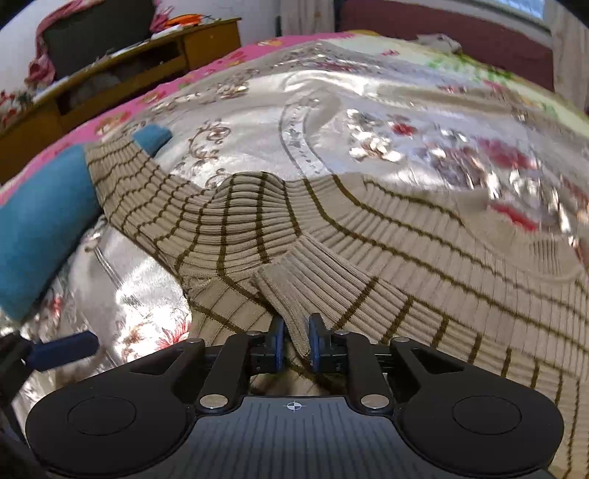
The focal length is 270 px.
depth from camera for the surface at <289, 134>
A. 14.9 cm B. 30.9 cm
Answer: B.
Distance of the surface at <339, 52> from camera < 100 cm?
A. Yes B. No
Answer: A.
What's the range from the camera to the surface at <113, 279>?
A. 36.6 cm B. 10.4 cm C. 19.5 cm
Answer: C.
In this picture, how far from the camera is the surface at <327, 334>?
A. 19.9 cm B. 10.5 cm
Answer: B.
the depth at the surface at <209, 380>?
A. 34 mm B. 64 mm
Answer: B.
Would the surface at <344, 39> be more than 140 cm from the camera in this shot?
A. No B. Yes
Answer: A.
